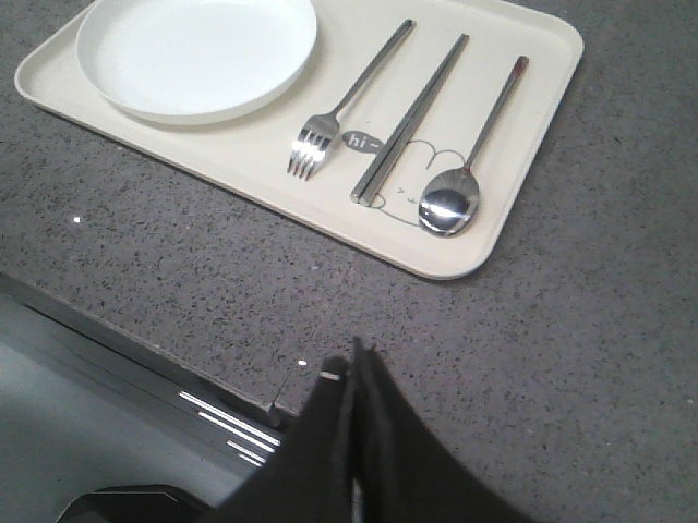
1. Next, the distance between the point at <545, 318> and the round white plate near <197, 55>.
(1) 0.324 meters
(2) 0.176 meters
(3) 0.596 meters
(1) 0.324 meters
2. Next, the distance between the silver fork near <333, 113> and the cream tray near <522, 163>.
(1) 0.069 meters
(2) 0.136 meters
(2) 0.136 meters
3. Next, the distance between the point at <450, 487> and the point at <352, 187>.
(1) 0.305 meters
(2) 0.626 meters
(1) 0.305 meters
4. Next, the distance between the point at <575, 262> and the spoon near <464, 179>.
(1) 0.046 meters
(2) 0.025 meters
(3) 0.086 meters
(3) 0.086 meters
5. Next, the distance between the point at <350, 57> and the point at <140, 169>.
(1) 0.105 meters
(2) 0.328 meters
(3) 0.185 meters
(3) 0.185 meters
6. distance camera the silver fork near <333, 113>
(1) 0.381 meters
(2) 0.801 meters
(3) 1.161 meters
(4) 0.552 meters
(1) 0.381 meters
